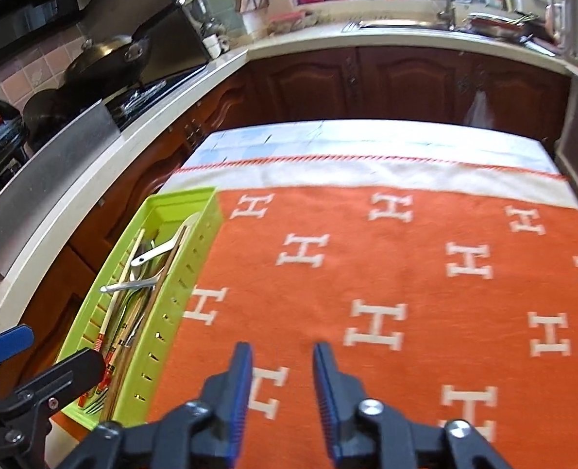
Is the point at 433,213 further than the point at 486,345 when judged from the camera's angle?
Yes

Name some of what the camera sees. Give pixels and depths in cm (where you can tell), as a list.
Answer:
- wok (105, 53): 51.9 cm
- tap (449, 10)

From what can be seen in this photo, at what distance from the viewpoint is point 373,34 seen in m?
0.716

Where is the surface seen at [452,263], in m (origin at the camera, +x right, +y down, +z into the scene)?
(0.161, 0.024, 0.260)

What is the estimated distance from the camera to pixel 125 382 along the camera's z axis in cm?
19.1

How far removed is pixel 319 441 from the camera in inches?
6.96

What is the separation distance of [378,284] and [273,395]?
0.443 feet

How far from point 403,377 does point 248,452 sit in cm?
13.4

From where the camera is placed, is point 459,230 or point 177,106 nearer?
point 459,230

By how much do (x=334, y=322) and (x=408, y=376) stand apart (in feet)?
0.261

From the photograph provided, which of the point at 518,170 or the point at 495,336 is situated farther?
the point at 518,170

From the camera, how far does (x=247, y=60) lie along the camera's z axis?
852 millimetres

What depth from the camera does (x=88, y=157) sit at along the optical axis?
0.432 meters

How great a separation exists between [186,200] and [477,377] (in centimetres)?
37.7

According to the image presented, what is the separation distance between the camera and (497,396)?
6.41 inches

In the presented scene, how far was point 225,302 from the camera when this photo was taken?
0.937ft

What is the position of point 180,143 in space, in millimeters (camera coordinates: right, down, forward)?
(-242, -213, 624)

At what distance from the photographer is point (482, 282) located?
237mm
